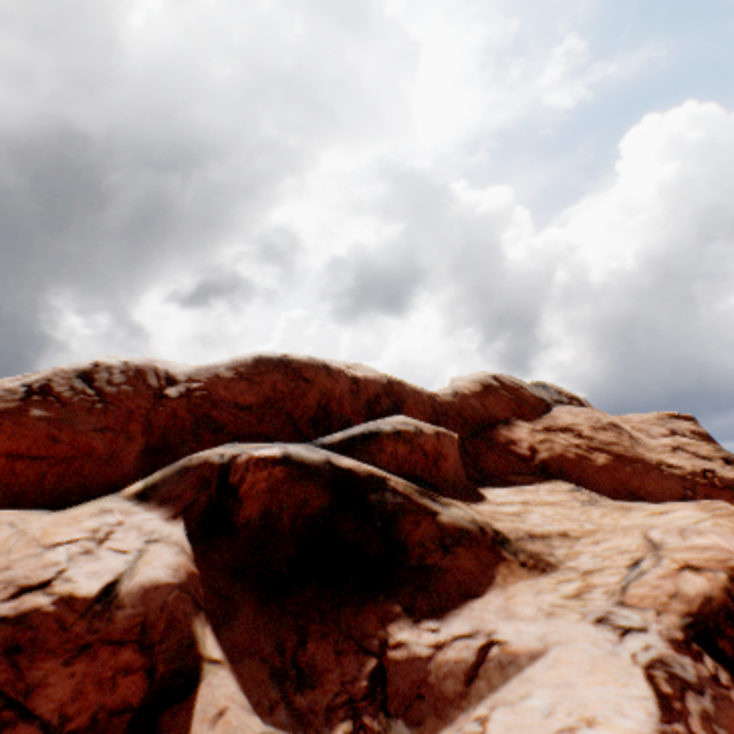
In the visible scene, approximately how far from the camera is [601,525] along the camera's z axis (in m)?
22.0

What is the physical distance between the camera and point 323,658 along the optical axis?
15.9 meters

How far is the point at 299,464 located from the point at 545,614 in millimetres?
7957

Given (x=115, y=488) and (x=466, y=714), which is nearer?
(x=466, y=714)

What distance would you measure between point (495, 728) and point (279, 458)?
359 inches

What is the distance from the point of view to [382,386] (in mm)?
28998

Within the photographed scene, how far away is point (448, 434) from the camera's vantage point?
1049 inches

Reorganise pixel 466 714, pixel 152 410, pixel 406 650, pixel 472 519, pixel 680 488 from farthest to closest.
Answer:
pixel 680 488
pixel 152 410
pixel 472 519
pixel 406 650
pixel 466 714

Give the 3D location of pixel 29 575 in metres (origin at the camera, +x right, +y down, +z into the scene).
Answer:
(-7.67, 4.71, 15.79)

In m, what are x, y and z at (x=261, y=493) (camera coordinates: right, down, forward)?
(-3.05, 3.66, 19.67)

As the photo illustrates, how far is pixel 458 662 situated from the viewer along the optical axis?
15824 mm

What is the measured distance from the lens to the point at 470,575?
18925mm

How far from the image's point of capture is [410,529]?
64.9ft

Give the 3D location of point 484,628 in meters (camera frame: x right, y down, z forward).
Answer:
(2.96, 6.39, 16.69)

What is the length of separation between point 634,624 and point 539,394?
21544 mm

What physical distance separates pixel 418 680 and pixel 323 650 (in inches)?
90.9

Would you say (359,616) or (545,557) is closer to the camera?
(359,616)

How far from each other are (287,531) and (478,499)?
788 centimetres

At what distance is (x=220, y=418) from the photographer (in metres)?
25.3

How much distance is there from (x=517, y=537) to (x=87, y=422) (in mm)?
15326

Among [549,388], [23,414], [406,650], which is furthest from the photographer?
[549,388]

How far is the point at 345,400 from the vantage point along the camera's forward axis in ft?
89.9
